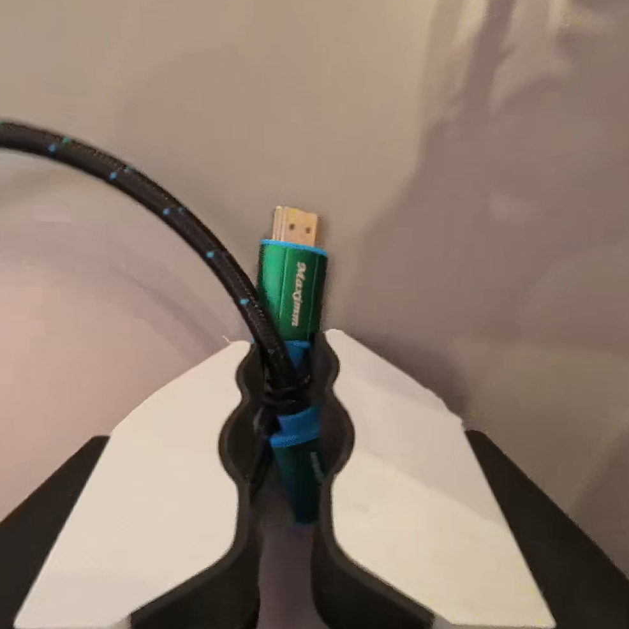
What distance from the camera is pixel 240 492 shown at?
0.08 m

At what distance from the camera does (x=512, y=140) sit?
0.509 feet

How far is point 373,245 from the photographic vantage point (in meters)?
0.15

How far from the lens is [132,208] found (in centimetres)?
14.7

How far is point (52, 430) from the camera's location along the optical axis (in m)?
0.14

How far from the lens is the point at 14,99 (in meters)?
0.14

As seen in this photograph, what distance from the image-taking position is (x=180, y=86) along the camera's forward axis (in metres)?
0.15

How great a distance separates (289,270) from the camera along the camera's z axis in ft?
0.46

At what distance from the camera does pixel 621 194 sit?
0.16 m
